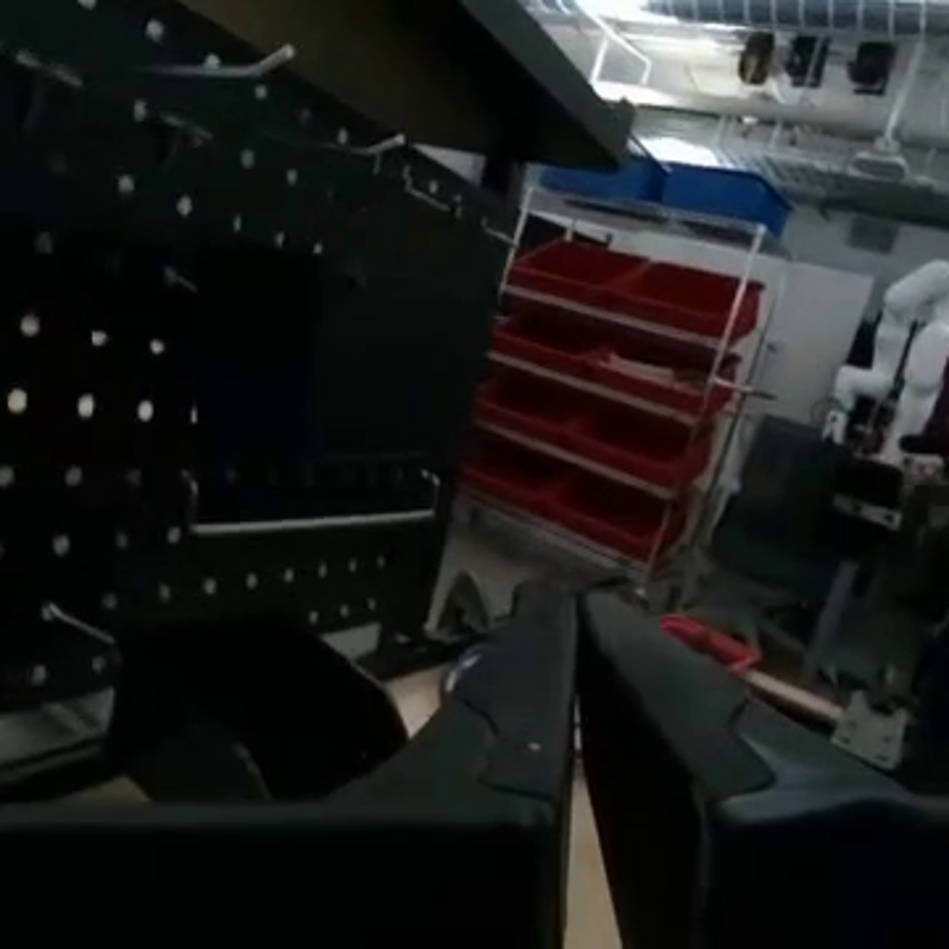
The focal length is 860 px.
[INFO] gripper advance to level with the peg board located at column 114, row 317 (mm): 277
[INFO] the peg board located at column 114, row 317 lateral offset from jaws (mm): left: 179
